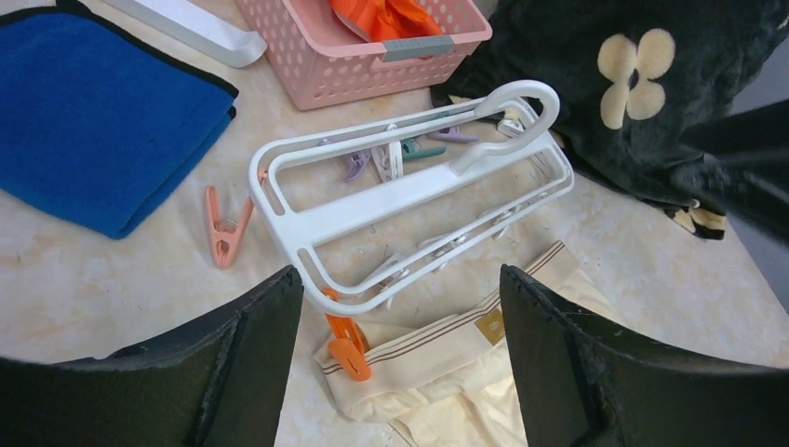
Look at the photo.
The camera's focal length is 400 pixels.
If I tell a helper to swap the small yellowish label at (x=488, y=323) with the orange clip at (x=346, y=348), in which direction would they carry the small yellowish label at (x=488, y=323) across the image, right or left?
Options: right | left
left
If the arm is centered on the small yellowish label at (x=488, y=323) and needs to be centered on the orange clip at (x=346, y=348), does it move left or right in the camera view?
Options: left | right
left
